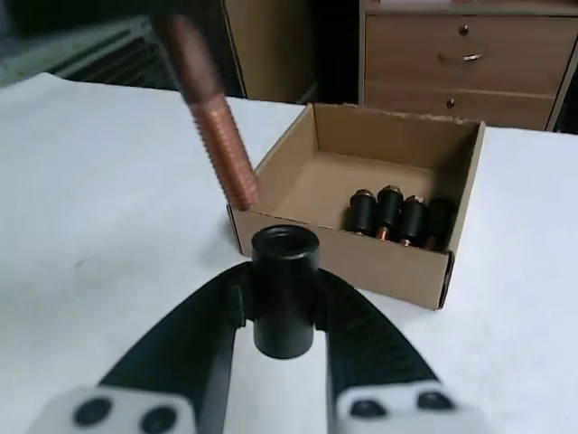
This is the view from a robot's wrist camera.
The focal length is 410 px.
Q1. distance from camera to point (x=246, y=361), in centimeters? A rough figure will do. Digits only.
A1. 25

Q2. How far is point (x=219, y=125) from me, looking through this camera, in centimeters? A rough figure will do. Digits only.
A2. 11

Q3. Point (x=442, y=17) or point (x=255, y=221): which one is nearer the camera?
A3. point (x=255, y=221)

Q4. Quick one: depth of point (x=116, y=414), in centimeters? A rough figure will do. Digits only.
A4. 7

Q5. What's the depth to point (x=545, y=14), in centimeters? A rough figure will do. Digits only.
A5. 108

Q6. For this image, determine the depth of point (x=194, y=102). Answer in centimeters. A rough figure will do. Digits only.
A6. 11

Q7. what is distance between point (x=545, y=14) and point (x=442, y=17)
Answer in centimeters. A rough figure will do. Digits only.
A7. 27

